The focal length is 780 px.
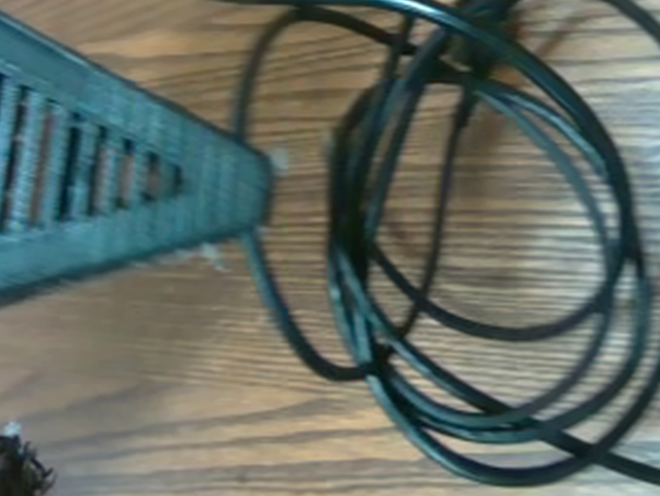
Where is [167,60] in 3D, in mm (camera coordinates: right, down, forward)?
(-74, -87, 367)

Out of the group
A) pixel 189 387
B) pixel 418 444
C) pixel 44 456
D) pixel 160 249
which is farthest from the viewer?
pixel 44 456

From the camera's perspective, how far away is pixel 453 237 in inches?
11.13

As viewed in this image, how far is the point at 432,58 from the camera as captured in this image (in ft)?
0.874

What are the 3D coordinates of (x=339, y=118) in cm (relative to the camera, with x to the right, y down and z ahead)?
(0.5, -5.2, 31.1)

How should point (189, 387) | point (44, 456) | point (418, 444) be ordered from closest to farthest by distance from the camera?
point (418, 444)
point (189, 387)
point (44, 456)

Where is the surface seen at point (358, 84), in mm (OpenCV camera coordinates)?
(12, -65, 306)

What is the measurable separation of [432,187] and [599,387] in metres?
0.093

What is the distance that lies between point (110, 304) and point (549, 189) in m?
0.226

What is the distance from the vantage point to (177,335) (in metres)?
0.364

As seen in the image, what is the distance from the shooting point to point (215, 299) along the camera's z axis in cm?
35.1

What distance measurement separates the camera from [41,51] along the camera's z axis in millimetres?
146

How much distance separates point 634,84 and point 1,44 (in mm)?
188

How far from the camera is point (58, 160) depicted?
5.80 inches

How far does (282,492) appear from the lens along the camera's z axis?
1.084 feet

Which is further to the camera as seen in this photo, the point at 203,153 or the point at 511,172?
the point at 511,172

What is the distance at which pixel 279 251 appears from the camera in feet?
1.083

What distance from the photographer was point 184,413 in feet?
1.189

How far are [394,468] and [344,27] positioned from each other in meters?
0.174

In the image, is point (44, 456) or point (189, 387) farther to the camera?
point (44, 456)

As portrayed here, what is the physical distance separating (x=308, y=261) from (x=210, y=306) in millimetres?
57

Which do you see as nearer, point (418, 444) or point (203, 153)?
point (203, 153)

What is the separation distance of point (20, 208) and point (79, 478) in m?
0.290
